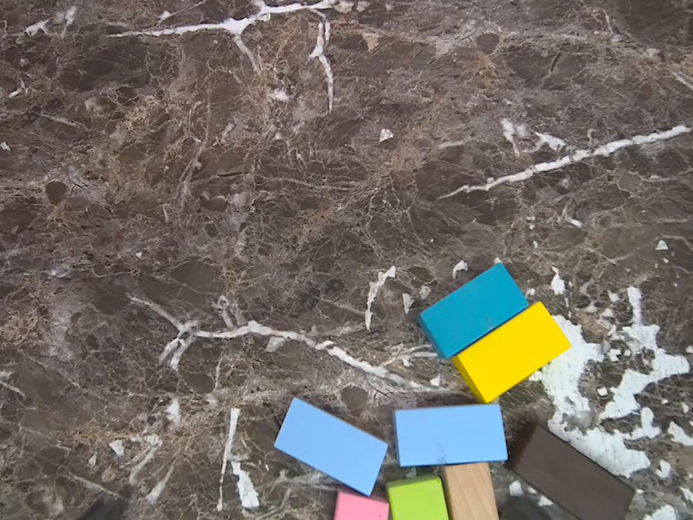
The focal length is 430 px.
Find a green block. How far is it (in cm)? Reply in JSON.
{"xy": [417, 495], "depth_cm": 24.1}
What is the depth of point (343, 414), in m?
0.267
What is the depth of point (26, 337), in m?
0.290
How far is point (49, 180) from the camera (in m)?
0.315
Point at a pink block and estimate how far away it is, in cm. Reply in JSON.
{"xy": [360, 517], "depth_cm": 24.0}
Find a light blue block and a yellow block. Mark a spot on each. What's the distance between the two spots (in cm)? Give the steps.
Light blue block: at (318, 439), depth ≈ 25.0 cm
Yellow block: at (520, 348), depth ≈ 25.5 cm
Difference in the image plane ≈ 12.8 cm
Depth difference = 25.5 − 25.0 = 0.5 cm
Total distance = √(difference in the image plane² + depth difference²) = √(12.8² + 0.5²) = 12.8 cm
